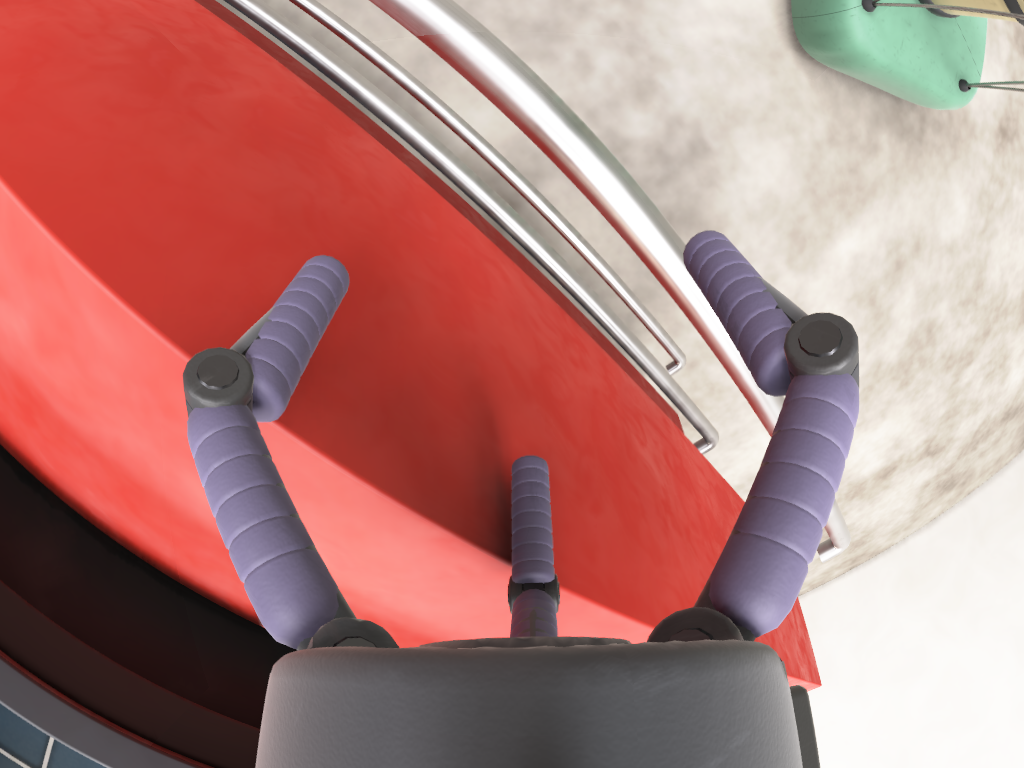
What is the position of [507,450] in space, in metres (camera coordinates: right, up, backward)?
(-0.002, -0.028, -0.187)

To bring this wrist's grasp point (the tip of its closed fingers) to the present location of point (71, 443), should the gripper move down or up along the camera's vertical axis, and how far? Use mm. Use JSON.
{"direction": "down", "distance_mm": 38}

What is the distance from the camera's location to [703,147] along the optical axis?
2.524 feet

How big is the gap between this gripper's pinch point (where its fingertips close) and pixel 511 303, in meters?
0.155

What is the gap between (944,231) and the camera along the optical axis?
77.6 cm

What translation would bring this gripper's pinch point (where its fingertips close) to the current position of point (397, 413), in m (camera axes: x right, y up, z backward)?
(-0.042, -0.022, -0.020)

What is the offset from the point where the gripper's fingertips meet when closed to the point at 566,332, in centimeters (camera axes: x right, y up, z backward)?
(3.8, 2.6, -19.8)

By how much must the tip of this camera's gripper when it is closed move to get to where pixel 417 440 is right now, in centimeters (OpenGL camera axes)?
(-3.5, -3.1, -2.0)

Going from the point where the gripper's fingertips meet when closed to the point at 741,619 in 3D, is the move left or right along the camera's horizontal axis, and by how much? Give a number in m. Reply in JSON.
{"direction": "right", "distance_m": 0.028}

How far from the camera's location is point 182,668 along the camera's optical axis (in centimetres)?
20.8

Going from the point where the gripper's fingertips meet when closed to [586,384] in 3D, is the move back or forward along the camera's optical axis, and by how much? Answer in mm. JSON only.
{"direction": "forward", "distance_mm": 169}

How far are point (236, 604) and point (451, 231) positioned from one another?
0.270 metres

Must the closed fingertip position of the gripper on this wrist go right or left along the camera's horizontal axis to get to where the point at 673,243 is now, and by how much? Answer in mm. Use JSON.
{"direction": "right", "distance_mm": 70}

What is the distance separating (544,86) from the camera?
0.150 metres

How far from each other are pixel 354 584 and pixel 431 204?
0.754 feet

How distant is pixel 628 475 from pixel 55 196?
30.6 cm

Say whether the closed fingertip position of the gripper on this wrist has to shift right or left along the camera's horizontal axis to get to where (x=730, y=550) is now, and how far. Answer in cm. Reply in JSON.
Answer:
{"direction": "right", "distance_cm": 2.9}

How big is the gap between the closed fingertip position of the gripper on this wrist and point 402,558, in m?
0.088

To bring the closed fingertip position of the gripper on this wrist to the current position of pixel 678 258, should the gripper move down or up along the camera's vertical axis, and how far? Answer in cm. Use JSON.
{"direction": "up", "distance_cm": 4.5}

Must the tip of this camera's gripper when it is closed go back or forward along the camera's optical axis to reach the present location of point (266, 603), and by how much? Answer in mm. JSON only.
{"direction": "back", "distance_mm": 78}
